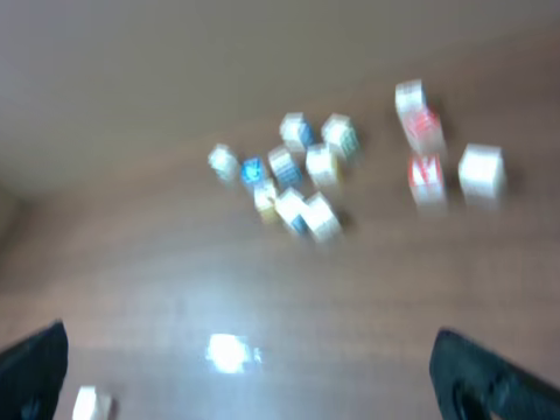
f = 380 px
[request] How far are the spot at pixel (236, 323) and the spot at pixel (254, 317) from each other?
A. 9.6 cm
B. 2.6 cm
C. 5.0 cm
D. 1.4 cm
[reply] B. 2.6 cm
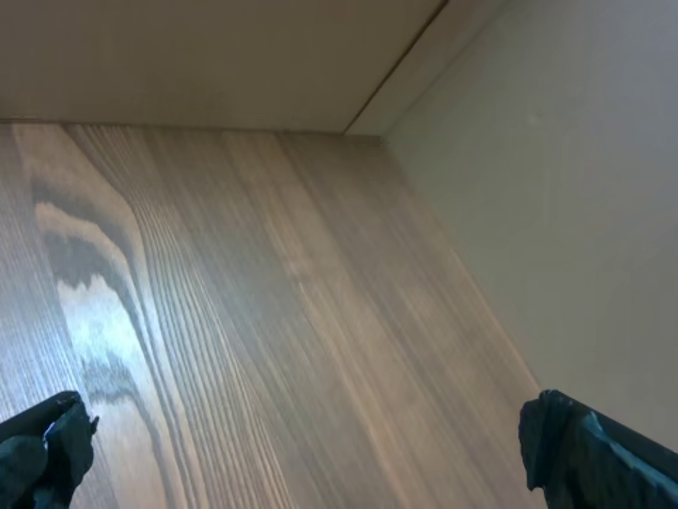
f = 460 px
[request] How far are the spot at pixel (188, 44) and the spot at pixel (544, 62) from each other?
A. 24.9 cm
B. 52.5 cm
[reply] B. 52.5 cm
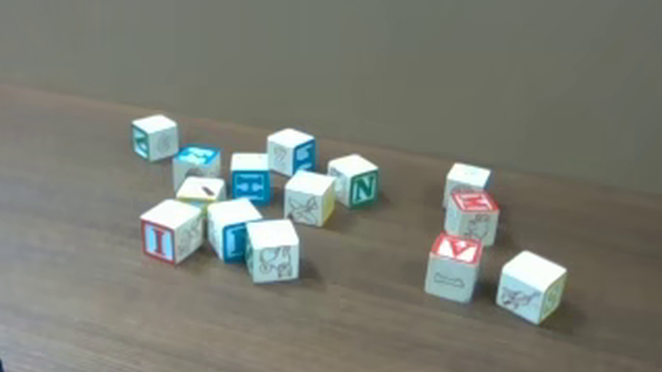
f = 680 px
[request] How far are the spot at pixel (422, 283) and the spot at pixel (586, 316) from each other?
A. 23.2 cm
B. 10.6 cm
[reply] B. 10.6 cm
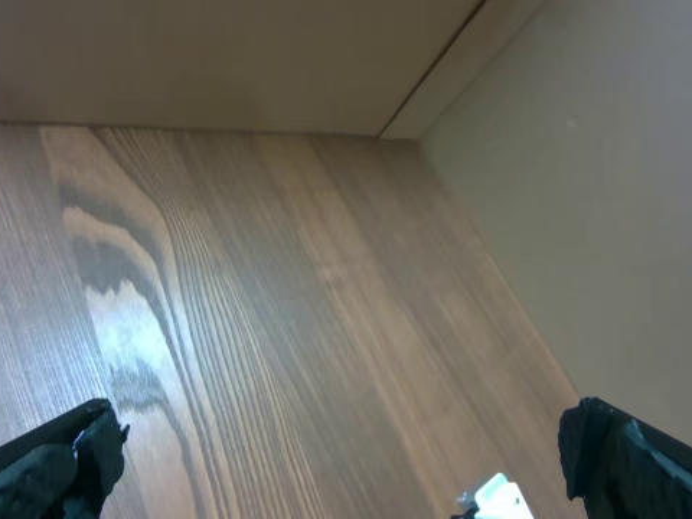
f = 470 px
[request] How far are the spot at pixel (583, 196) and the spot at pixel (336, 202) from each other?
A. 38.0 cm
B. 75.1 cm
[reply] A. 38.0 cm
